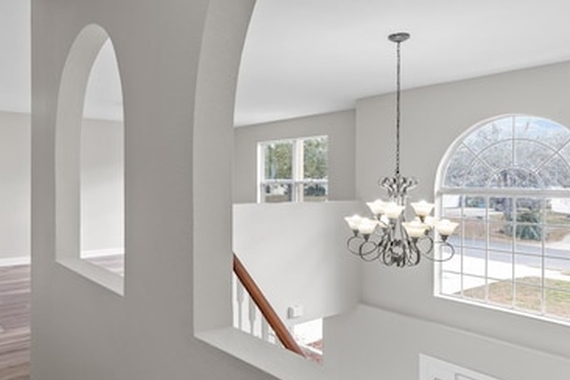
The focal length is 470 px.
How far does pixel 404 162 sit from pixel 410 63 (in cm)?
152

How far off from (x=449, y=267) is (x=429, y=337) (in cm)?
79

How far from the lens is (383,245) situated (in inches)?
159

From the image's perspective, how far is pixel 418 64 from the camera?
4.31m

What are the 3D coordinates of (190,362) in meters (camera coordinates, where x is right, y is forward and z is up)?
(-0.25, 1.25, -0.46)

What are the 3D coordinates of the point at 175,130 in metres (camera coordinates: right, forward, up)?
(-0.31, 1.32, 0.17)

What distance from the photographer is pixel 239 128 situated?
8.54m

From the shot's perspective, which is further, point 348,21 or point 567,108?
point 567,108

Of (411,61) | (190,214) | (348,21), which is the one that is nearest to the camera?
(190,214)

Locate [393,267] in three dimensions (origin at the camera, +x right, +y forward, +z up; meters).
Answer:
(1.26, 5.64, -0.91)

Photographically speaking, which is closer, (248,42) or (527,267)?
(248,42)

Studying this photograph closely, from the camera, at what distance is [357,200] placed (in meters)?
6.05

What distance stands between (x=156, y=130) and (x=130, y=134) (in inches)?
8.2

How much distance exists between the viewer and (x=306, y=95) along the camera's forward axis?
5.69 meters

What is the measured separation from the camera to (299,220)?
537 cm

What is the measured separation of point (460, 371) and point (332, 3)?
12.8ft

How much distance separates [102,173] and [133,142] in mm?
6965

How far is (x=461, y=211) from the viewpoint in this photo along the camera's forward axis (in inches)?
206

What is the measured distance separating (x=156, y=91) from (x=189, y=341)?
74 centimetres

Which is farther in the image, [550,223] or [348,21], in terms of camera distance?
[550,223]

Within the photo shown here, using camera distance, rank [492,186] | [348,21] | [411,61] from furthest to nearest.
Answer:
[492,186] > [411,61] > [348,21]

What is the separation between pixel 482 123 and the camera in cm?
490

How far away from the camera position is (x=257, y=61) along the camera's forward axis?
4.15 metres
